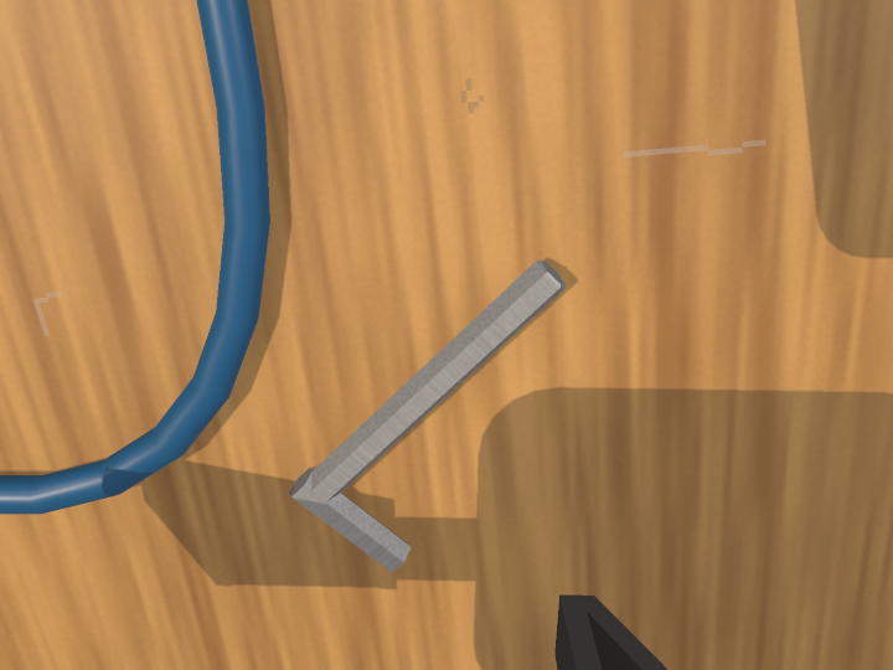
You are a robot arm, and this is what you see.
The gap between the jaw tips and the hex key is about 0.043 metres.
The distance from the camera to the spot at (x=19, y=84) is 0.107 metres.
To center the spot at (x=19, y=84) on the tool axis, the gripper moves 0.026 metres to the left and 0.052 metres up.
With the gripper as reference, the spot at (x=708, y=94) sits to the right.
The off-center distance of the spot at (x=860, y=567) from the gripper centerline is 0.096 metres to the right.
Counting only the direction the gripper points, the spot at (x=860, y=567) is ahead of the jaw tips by 0.037 metres.
